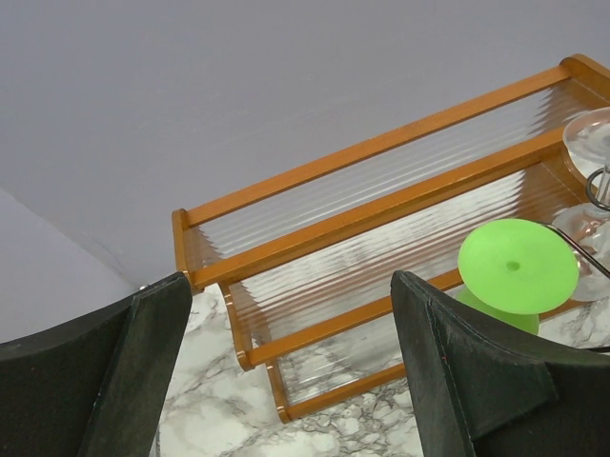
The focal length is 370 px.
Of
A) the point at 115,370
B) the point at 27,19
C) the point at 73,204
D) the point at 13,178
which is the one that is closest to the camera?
the point at 115,370

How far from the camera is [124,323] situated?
3.74 inches

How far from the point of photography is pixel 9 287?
475 mm

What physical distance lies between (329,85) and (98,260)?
516 mm

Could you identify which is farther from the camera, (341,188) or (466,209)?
(466,209)

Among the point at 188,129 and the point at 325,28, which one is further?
the point at 188,129

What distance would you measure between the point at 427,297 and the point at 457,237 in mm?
595

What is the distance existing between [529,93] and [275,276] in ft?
1.59

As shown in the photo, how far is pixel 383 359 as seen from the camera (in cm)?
57.0

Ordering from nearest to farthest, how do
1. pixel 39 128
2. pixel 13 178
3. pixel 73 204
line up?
pixel 39 128, pixel 13 178, pixel 73 204

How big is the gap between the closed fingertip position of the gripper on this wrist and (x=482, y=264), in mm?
179

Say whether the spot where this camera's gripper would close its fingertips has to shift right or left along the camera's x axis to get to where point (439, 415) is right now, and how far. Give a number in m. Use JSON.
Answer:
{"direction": "right", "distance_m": 0.042}

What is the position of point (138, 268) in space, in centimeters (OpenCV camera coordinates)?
(-33.8, 7.0, 74.0)

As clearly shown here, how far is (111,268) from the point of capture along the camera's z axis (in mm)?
713

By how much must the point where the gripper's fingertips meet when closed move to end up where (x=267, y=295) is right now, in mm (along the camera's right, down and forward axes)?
(-68, 95, 532)

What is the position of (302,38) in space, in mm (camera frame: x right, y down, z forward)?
(-8, -259, 494)

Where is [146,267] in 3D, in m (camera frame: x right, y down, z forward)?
(-0.324, 0.067, 0.744)

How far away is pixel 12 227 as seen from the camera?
1.706ft

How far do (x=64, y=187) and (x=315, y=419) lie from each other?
1.680ft

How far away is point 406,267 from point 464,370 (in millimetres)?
585

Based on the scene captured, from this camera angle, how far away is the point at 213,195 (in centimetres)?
65.4

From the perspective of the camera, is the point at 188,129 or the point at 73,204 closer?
the point at 188,129

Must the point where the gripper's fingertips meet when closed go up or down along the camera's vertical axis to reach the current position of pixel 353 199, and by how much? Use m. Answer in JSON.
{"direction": "up", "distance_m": 0.057}

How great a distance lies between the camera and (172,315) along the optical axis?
0.416 feet

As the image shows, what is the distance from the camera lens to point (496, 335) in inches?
3.25

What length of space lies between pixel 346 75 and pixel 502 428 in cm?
55.5

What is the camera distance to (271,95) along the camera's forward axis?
0.54 m
